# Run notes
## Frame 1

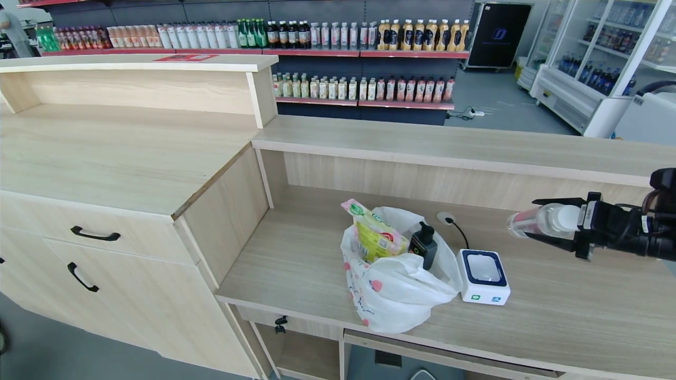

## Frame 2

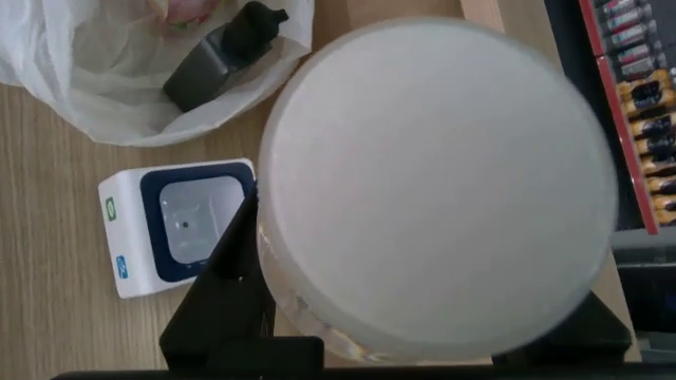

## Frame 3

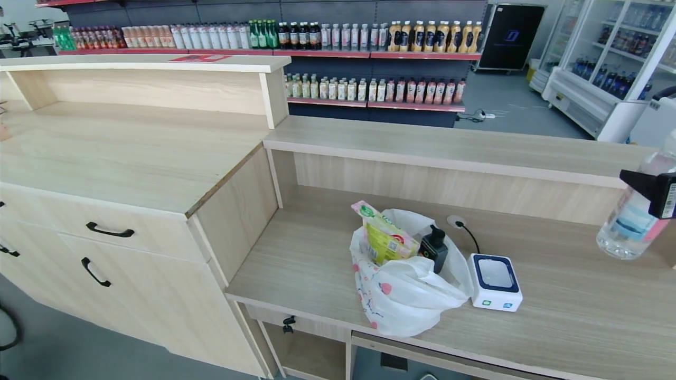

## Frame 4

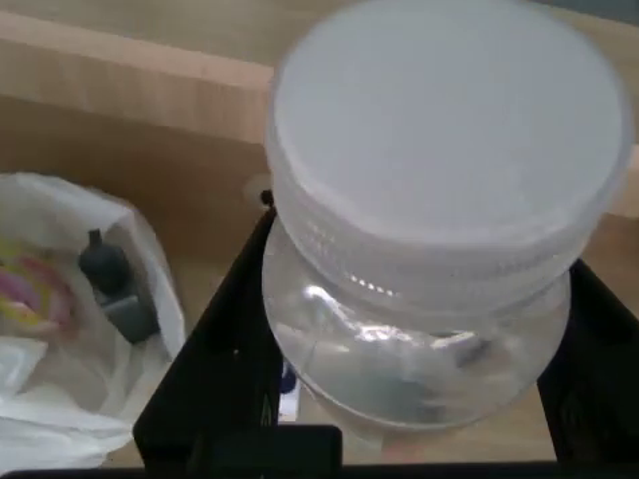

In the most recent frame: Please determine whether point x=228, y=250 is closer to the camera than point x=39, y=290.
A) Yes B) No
B)
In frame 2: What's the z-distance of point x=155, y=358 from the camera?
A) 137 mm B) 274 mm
B)
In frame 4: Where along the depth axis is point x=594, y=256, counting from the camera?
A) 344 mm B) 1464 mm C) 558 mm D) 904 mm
C)
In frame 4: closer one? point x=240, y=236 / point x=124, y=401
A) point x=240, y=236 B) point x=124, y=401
B)
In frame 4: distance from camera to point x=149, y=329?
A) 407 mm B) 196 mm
A)
